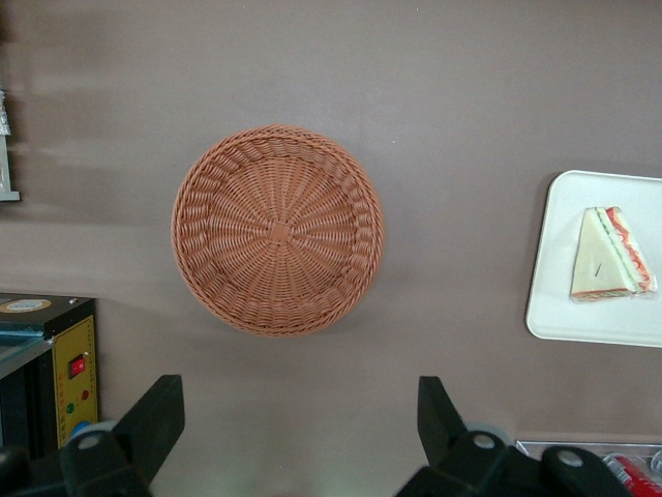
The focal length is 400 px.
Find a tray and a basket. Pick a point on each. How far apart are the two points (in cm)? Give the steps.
Tray: pixel (626, 321), depth: about 64.7 cm
Basket: pixel (279, 217), depth: about 59.6 cm
Gap across the image: about 57.9 cm
Depth gap = 64.7 - 59.6 = 5.1 cm
Total distance = sqrt(gap across the image^2 + depth gap^2) = sqrt(57.9^2 + 5.1^2) = 58.1 cm
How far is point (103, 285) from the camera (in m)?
0.62
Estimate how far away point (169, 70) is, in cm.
56.8
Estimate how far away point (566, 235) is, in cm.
62.0
